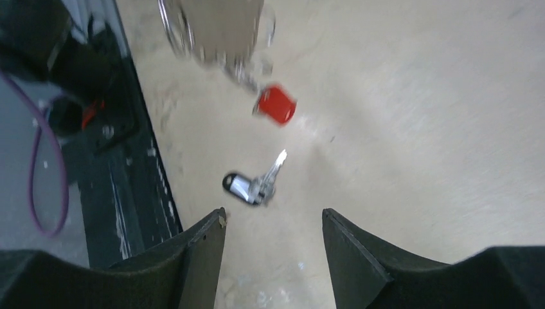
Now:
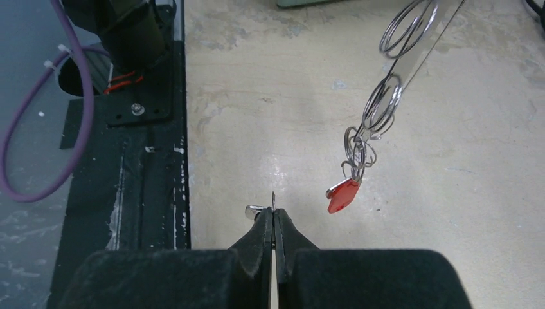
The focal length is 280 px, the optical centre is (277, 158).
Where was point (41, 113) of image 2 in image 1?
[45, 165]
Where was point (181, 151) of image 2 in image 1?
[154, 152]
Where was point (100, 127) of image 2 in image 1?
[88, 158]
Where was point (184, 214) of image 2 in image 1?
[169, 204]
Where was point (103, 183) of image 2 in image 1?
[104, 202]
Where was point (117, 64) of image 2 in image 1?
[82, 100]
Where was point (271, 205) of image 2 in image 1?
[236, 170]
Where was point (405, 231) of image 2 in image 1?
[362, 149]
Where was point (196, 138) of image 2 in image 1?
[163, 136]
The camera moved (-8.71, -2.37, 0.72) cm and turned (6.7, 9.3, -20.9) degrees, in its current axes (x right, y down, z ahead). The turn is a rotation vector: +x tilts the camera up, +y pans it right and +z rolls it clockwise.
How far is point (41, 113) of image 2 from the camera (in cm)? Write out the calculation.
In image 1: (45, 165)
Lens distortion: small
Without the rotation = (45, 165) rotated by (-6.7, -9.3, 20.9) degrees = (-31, 95)
Shift in x = -31 − 41 = -72 px
Pixels from centre = -31 − 277 = -308 px
Depth = (focal length × move right − pixels from centre × move ahead) ÷ shift = (280 × (-8.71) − (-308) × 0.72) ÷ (-72) = (-2438.8 − (-221.76)) ÷ (-72) = -2217.04 ÷ (-72) = 30.8 cm
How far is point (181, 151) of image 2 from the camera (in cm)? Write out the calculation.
In image 1: (154, 152)
Lens distortion: small
Without the rotation = (154, 152) rotated by (-6.7, -9.3, 20.9) degrees = (102, 129)
Shift in x = 102 − 181 = -79 px
Pixels from centre = 102 − 277 = -175 px
Depth = (focal length × move right − pixels from centre × move ahead) ÷ shift = (280 × (-8.71) − (-175) × 0.72) ÷ (-79) = (-2438.8 − (-126)) ÷ (-79) = -2312.8 ÷ (-79) = 29.3 cm
